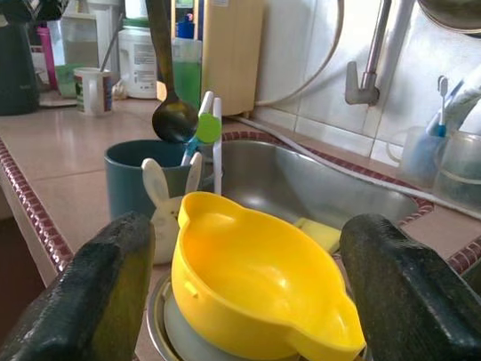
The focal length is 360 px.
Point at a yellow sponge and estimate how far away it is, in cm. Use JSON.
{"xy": [326, 236], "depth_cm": 64.4}
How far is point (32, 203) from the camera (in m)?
0.41
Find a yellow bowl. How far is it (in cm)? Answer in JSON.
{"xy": [257, 288], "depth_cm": 25.8}
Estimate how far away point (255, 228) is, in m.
0.27
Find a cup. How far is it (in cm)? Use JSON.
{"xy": [93, 84], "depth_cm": 74.9}
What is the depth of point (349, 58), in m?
0.67
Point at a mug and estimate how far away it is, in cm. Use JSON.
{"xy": [170, 181], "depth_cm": 27.9}
